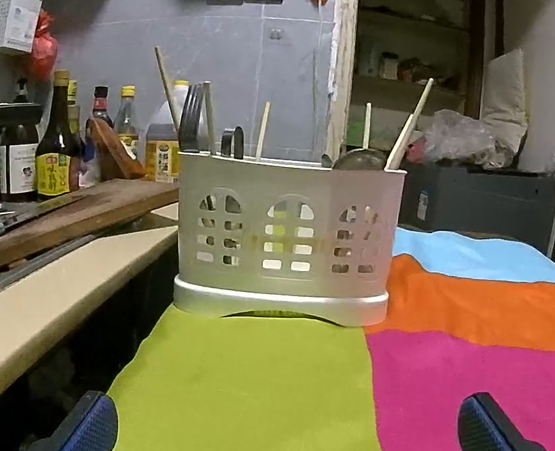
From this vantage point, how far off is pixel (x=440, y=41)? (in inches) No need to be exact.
80
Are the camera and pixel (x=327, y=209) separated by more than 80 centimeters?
No.
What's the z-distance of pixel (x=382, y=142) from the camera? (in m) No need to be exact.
2.13
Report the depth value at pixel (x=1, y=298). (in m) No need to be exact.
0.30
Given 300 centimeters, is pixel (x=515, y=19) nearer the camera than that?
Yes.
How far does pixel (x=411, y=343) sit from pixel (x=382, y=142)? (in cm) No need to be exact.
197
